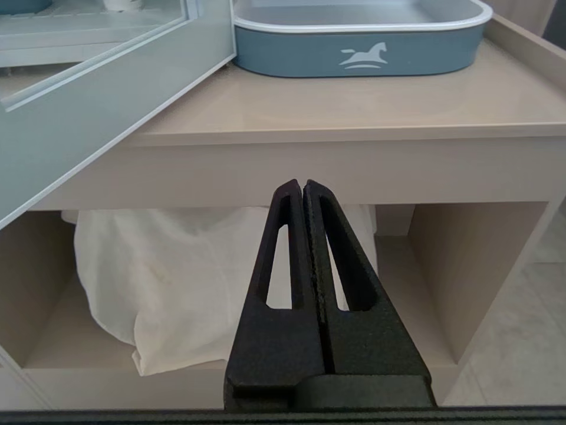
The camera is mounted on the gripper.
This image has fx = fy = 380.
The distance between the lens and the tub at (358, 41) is 441 mm.
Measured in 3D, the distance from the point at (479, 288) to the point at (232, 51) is 525 mm.
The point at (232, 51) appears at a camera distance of 471 mm.
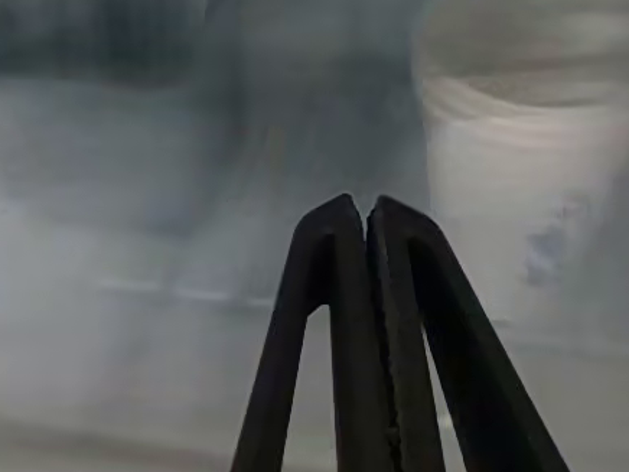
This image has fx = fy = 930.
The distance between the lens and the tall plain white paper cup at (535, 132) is 265 mm.
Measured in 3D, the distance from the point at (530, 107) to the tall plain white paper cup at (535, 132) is 8 mm.
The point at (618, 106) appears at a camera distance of 261 mm.
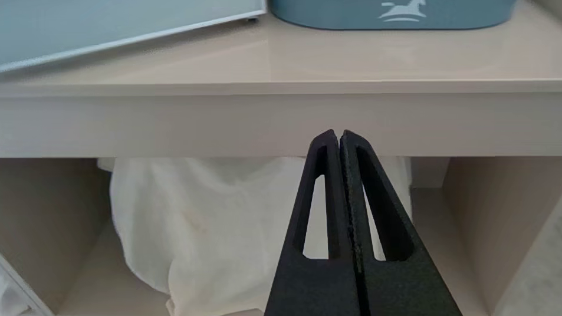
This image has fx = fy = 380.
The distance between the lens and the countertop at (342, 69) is 389 mm.
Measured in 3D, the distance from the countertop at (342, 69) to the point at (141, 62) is 218 mm.
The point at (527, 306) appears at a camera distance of 1088 mm.
